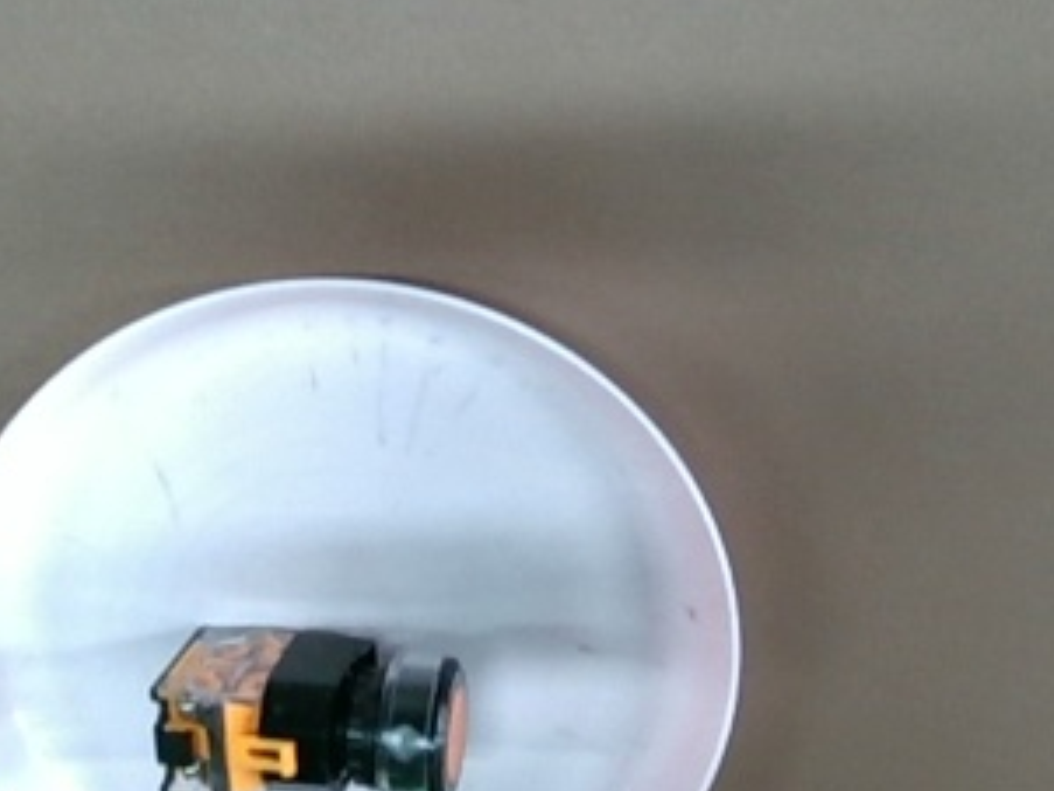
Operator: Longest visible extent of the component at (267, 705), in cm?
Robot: That's around 6.9 cm.
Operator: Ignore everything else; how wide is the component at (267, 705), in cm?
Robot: Looks like 3.7 cm.
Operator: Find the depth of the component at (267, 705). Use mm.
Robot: Estimated at 300 mm.
